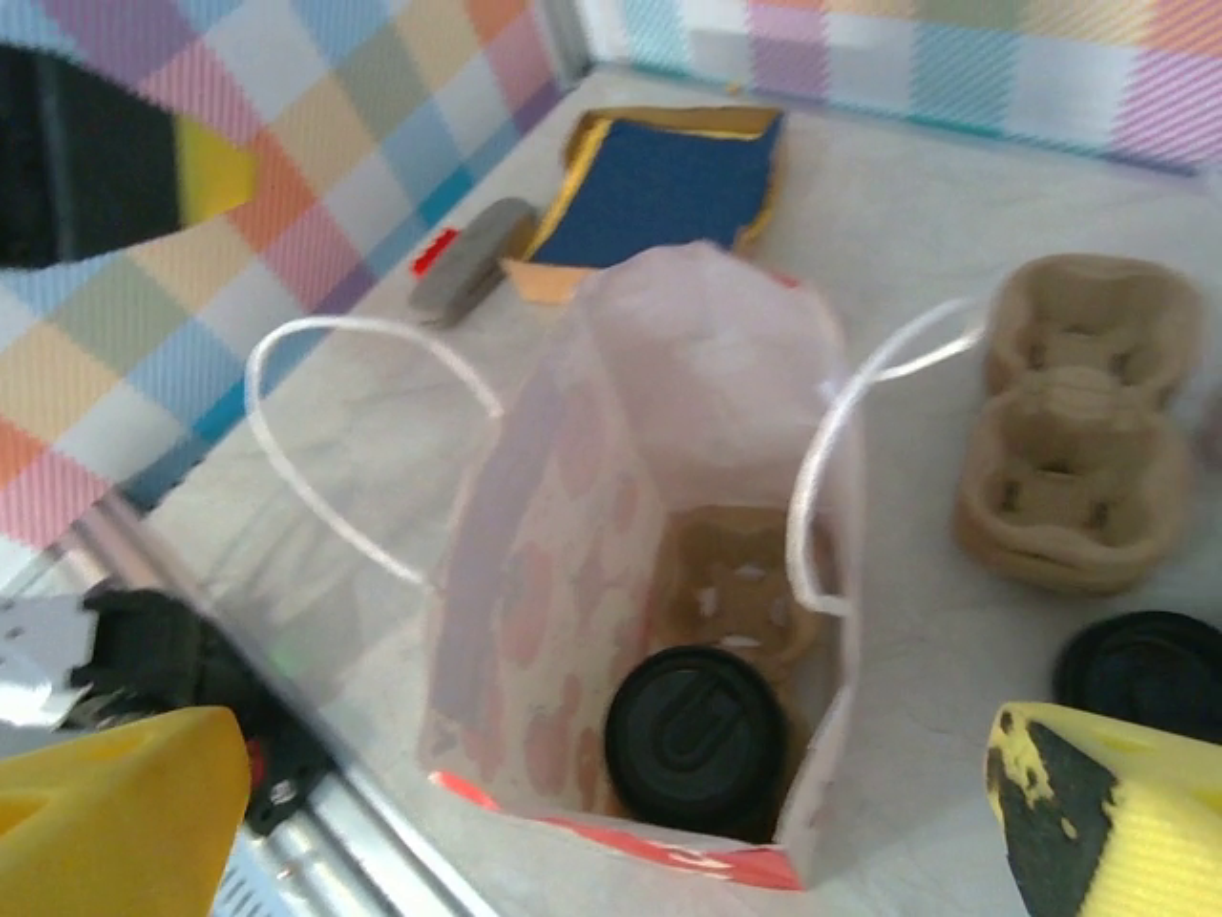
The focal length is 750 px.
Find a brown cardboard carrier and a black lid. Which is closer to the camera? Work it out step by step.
Brown cardboard carrier: pixel (1075, 486), depth ~ 44.1 cm
Black lid: pixel (694, 736), depth ~ 34.7 cm
Depths: 34.7 < 44.1
Closer to the camera: black lid
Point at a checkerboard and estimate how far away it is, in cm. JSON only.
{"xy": [375, 106], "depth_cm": 78.2}
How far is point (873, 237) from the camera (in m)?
0.638
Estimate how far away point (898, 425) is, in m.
0.541
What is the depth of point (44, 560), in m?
0.713
